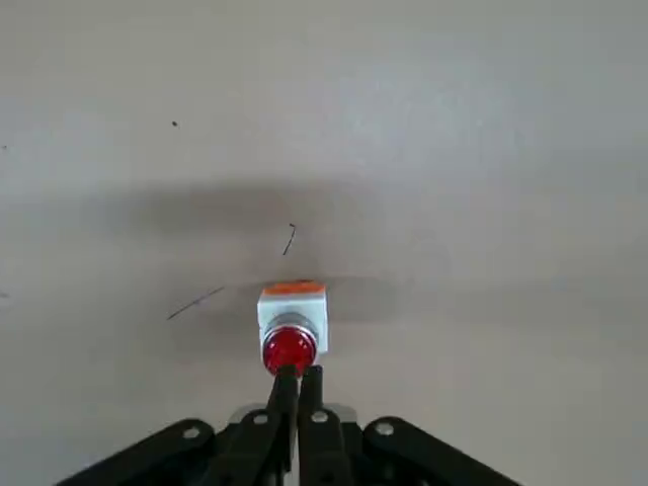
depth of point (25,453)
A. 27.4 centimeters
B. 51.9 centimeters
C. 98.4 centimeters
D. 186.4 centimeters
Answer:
A
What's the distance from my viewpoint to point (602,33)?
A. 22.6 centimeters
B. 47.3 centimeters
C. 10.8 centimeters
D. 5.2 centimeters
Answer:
A
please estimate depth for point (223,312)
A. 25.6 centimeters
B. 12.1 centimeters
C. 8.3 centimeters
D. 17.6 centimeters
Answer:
A
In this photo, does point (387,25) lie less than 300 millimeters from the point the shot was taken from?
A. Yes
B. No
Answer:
A
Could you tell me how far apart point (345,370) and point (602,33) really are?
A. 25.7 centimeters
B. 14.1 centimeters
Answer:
A
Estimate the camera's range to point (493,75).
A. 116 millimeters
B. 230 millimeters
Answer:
B
